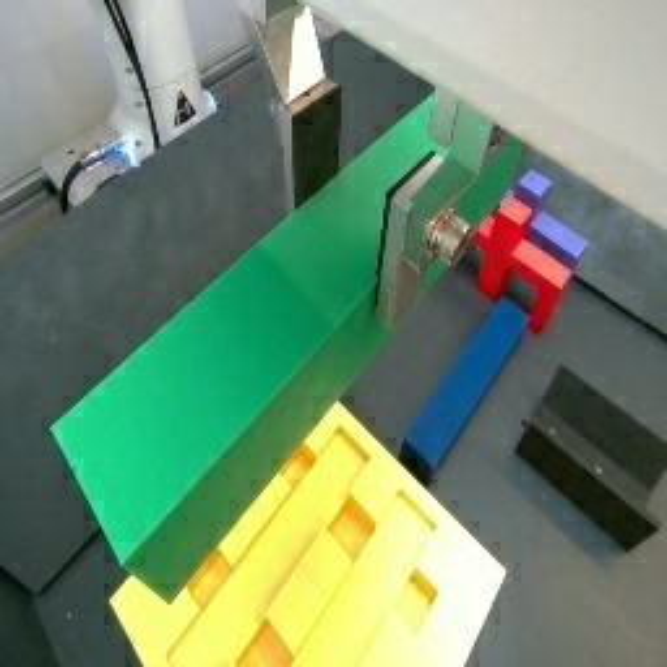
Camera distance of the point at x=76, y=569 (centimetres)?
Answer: Somewhere near 38.7 cm.
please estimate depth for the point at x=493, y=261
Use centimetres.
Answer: Close to 51.0 cm.
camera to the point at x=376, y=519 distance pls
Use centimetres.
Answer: Close to 35.3 cm.
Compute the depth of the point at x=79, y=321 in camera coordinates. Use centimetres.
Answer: It's roughly 39.0 cm from the lens.
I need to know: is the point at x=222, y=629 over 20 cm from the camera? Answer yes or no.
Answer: Yes.
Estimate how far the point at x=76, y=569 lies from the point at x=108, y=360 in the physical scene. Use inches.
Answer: I'd say 6.0 in.
